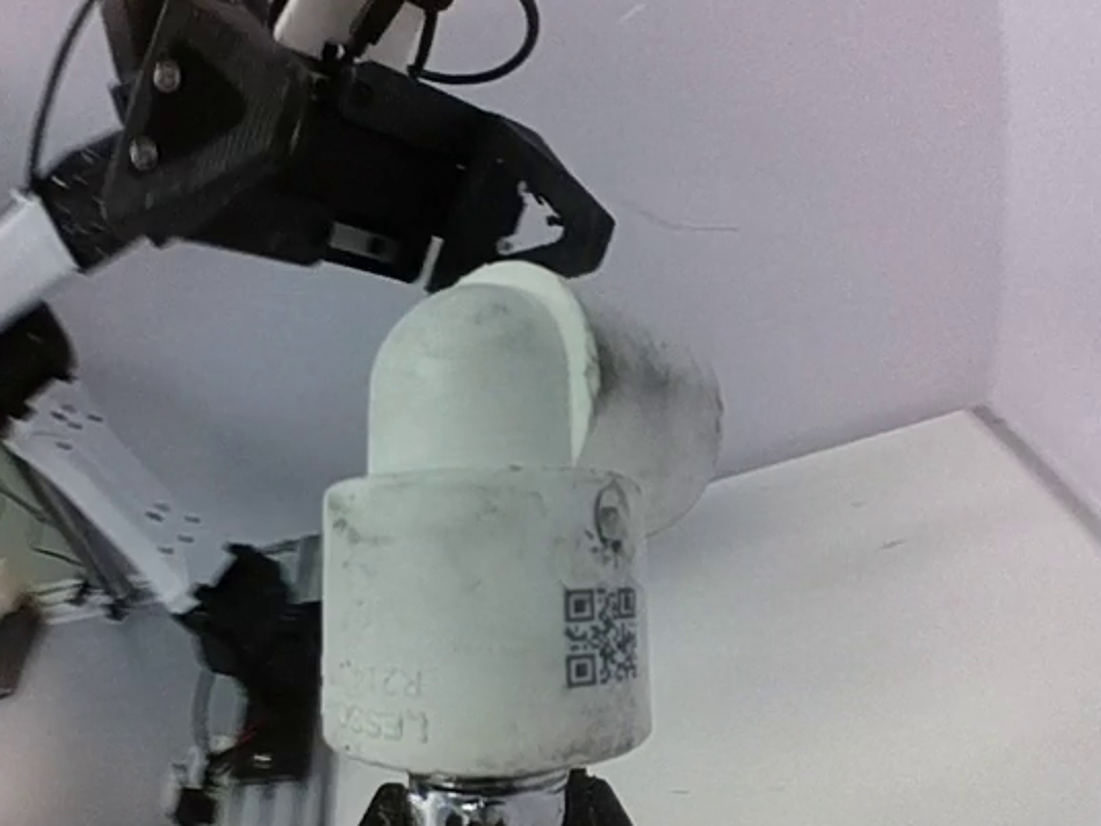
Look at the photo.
Q1. how wide would u say the stubby white cylinder fitting at (485, 601) is
A1. about 3.5 cm

Q2. How far from the camera would you say the stubby white cylinder fitting at (485, 601) is?
A2. about 6.7 cm

